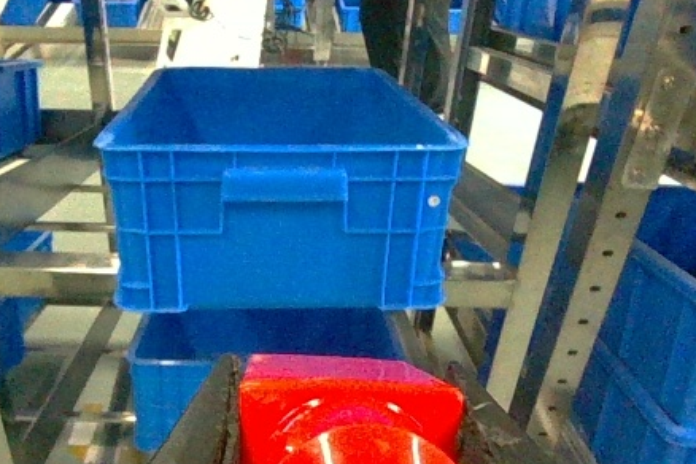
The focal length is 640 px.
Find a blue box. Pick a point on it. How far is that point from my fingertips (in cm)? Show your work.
Where the fingertips would meet: at (330, 388), depth ~ 10.1 cm
Blue box: at (261, 197), depth ~ 53.2 cm
Forward = object depth - fingertip depth = 53.2 - 10.1 = 43.1 cm
Right of the fingertips ~ -1.9 cm
Down from the fingertips ~ -6.1 cm
Straight-line distance = sqrt(forward**2 + right**2 + down**2) = sqrt(43.1**2 + (-1.9)**2 + (-6.1)**2) = 43.6 cm
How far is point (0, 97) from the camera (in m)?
1.043
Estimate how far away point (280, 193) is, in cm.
53.1
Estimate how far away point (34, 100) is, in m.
1.165
